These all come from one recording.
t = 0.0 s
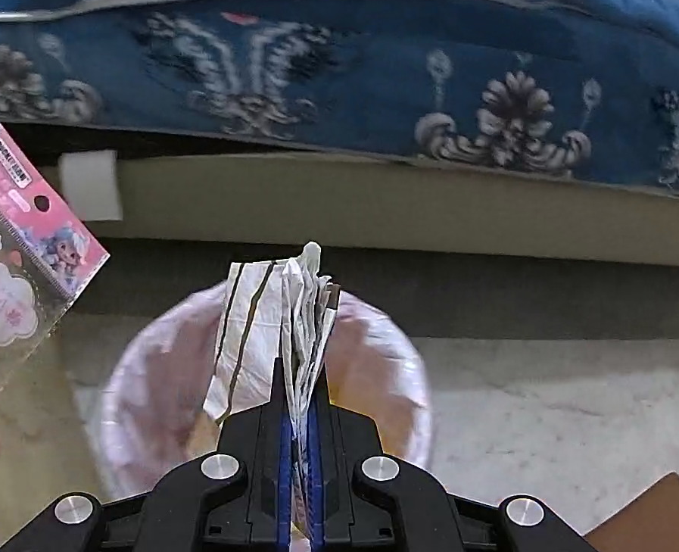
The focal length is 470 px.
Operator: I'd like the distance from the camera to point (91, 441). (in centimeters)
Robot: 54.8
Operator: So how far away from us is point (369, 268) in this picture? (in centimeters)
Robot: 83.6
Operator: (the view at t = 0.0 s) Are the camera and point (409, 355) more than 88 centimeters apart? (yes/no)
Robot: no
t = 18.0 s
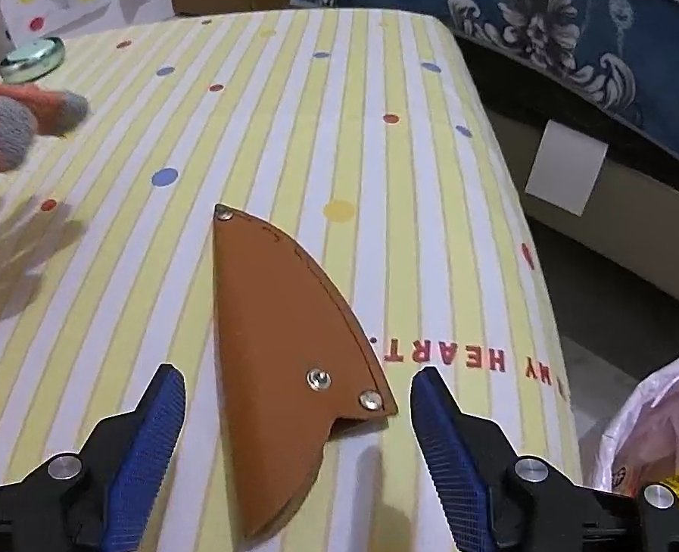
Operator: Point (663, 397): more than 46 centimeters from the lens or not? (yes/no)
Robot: no
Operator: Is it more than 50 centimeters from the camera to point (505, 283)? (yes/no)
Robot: no
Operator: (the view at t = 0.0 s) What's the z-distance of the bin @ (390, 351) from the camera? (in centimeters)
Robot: 40.4
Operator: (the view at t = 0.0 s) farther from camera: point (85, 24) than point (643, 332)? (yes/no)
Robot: no
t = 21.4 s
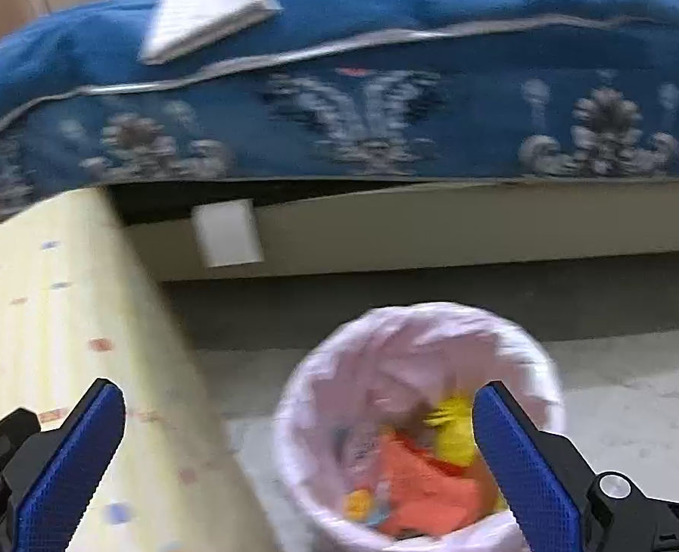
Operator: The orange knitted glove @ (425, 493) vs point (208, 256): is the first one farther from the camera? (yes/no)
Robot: no
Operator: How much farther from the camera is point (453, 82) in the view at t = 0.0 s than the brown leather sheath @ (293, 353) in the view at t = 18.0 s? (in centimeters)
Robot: 29.6
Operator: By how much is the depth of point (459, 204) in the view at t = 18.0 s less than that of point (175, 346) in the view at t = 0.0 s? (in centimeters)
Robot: 18.3
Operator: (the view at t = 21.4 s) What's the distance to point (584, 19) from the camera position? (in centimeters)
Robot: 39.2
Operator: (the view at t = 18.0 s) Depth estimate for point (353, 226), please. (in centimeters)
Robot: 21.0
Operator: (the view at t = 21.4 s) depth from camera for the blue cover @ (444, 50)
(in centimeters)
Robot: 44.2
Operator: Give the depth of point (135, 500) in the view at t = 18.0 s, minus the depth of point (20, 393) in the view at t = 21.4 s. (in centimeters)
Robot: -21.1
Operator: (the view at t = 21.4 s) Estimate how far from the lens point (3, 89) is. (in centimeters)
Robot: 46.9
